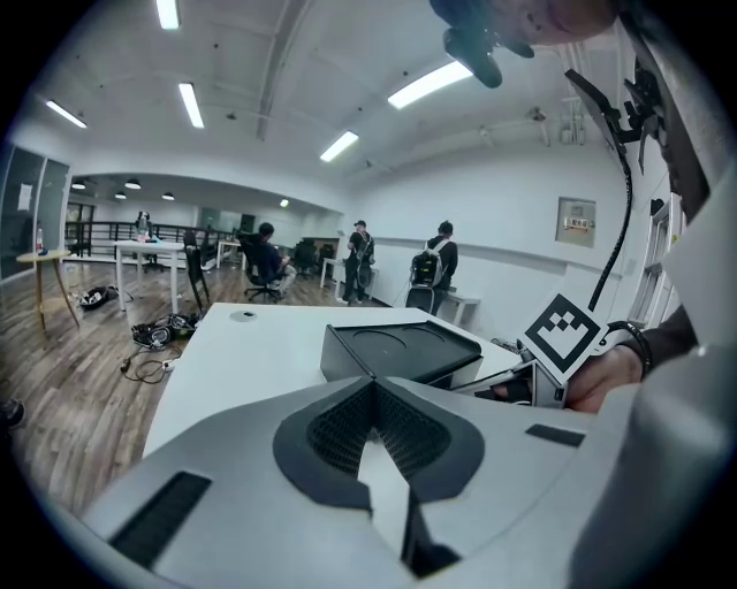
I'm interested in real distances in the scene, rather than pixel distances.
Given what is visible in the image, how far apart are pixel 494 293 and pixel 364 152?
3.654 m

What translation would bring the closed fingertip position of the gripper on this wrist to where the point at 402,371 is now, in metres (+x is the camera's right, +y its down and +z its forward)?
(0.029, 0.038, 0.082)

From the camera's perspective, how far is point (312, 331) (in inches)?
15.47

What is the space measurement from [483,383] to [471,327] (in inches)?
99.85

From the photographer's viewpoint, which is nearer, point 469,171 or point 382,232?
point 469,171

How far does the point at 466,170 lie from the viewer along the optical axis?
7.294 ft

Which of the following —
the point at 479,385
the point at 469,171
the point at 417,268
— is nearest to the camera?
the point at 479,385

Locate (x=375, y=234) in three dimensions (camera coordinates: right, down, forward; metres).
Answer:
(0.129, -1.343, 3.867)

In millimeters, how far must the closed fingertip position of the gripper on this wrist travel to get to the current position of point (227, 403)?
199

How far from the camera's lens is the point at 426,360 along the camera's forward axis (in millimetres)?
226

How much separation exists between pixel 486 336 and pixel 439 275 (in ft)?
3.876

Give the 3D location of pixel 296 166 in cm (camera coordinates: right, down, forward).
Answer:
(-176.3, -303.1, 345.1)

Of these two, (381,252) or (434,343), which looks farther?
(381,252)

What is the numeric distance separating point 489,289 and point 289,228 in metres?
5.111

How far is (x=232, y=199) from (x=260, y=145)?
1.528 meters

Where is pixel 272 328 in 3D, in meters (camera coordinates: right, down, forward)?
(-0.222, 0.081, 0.361)

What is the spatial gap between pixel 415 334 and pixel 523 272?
235.3 cm

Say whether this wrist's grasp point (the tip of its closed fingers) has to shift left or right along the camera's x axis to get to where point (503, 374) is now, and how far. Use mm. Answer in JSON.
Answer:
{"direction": "right", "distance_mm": 130}

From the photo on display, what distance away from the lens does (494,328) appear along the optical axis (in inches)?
79.83

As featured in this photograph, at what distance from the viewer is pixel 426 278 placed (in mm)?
1897

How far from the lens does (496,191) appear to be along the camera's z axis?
75.48 inches

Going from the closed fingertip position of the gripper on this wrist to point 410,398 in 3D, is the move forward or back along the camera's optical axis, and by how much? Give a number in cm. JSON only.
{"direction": "back", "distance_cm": 3.2}

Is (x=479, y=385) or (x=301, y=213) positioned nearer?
(x=479, y=385)

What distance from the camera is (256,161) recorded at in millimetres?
2909

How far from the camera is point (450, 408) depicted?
0.207 ft

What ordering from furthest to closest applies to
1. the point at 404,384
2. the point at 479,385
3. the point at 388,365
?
the point at 388,365 → the point at 479,385 → the point at 404,384

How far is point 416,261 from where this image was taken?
1969 mm
